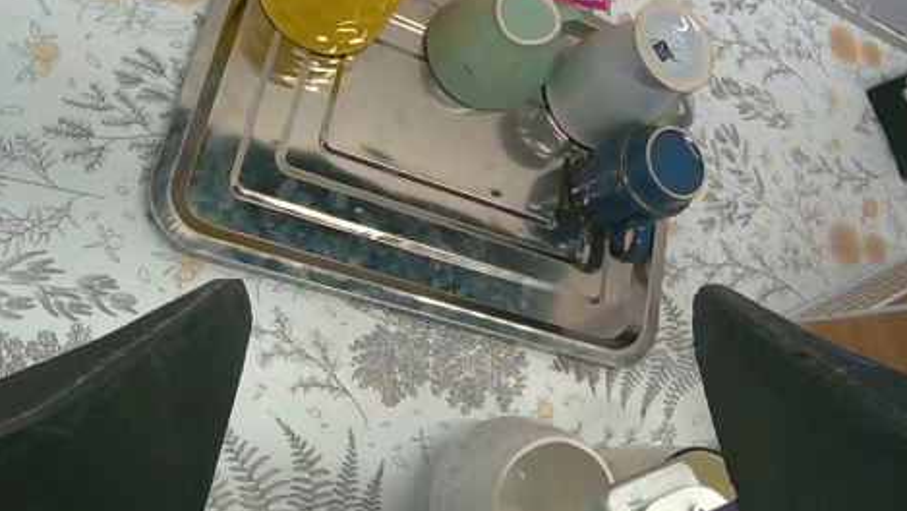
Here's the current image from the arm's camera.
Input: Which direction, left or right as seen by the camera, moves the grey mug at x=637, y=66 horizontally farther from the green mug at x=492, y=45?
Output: right
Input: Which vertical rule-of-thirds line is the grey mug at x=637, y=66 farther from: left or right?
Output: left
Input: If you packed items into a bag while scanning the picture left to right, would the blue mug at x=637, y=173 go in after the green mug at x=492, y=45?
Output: yes
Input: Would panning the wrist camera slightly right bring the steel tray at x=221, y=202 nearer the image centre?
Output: no
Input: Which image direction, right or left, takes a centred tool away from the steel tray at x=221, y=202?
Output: right
